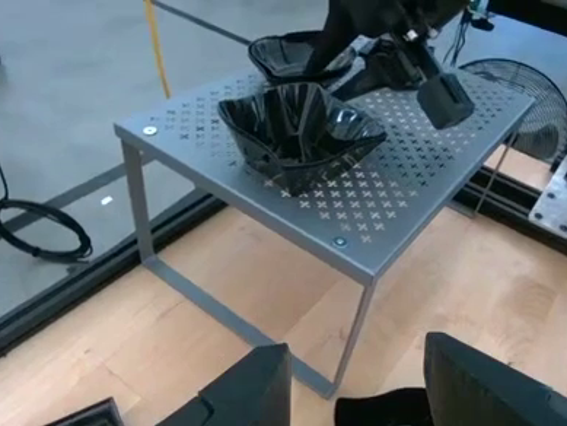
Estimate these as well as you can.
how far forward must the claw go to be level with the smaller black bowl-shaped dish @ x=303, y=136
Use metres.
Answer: 0.274 metres along the approach axis.
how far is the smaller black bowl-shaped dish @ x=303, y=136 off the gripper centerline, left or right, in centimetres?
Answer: Roughly 1.6 centimetres to the left.
